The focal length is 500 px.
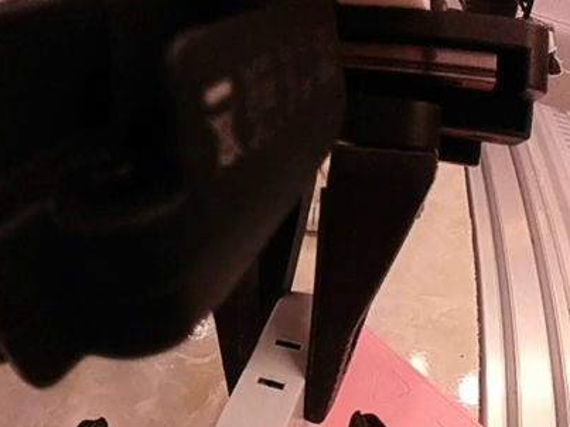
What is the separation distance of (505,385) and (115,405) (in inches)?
7.24

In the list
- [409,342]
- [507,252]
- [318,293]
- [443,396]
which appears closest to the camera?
[318,293]

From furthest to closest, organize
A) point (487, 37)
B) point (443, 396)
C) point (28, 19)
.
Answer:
point (443, 396)
point (487, 37)
point (28, 19)

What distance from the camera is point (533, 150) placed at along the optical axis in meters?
0.379

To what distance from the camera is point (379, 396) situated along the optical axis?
17.2 cm

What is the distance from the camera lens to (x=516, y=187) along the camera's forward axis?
0.341 m

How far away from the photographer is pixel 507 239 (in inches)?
11.79

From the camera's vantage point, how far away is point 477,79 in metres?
0.086

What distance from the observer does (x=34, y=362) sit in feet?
0.104

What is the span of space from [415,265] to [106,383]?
0.175m

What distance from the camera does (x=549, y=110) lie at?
43.3 centimetres

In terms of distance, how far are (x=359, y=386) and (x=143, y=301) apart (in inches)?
6.25

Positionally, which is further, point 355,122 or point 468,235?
point 468,235

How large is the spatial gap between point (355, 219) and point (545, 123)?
1.310 ft

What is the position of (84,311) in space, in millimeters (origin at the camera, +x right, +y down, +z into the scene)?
(-14, 7, 32)

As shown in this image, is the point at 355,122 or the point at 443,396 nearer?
the point at 355,122

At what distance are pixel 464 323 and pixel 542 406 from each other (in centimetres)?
6.2

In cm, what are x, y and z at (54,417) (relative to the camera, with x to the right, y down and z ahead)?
(-9.6, 8.9, 18.6)

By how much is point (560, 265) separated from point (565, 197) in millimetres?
76

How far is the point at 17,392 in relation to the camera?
19.1 cm

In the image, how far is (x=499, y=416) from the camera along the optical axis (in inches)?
8.27

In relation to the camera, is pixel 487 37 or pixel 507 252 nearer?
pixel 487 37

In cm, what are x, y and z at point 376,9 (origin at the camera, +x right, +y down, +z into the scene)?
(1.7, -3.6, 8.2)
